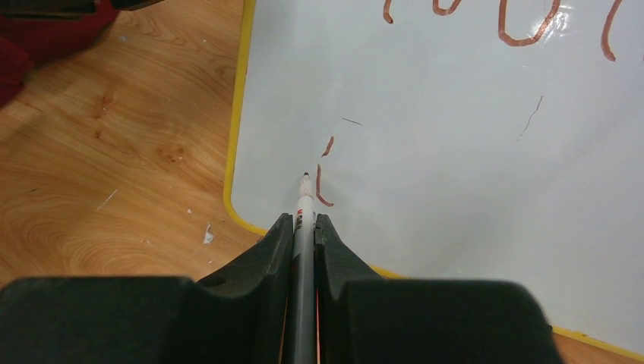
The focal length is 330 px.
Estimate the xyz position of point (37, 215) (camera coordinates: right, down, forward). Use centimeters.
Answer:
(-23.2, 2.9, 26.6)

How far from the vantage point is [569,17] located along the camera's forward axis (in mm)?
142

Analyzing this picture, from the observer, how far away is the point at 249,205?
236mm

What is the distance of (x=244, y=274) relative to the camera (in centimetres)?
8.1

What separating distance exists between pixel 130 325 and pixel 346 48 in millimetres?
162

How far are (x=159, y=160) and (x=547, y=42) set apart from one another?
0.942 ft

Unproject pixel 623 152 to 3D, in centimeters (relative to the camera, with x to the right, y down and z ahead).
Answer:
(15.3, -1.4, 16.3)

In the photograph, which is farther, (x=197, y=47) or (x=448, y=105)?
(x=197, y=47)

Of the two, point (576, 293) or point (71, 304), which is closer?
point (71, 304)

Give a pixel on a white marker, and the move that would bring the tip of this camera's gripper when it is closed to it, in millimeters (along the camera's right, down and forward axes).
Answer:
(306, 208), offset (0, -6, 0)

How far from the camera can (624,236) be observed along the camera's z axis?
18.5 centimetres

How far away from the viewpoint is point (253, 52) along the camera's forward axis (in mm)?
178

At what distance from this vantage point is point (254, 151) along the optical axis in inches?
8.33

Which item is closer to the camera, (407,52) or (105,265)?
(407,52)

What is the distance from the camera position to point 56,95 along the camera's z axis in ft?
1.00

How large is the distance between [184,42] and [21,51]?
0.13 metres

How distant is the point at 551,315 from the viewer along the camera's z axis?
226 millimetres

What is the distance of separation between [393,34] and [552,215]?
0.455 ft
